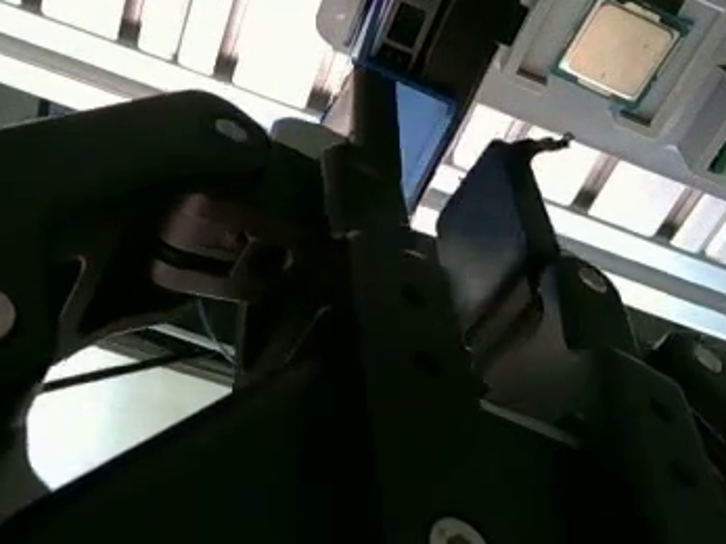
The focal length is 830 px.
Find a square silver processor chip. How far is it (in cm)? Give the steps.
Position in the image: (624, 42)
Endpoints: (594, 89), (643, 9)
Size in pixels = √((643 − 594)² + (89 − 9)²) = 94 px
Physical size ≈ 3.2 cm
Distance = focal length × physical size / size in pixels = 830 × 3.2 / 94 = 28.3 cm
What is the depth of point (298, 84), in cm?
33.1
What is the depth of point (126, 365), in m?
1.264
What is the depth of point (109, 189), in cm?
9.1
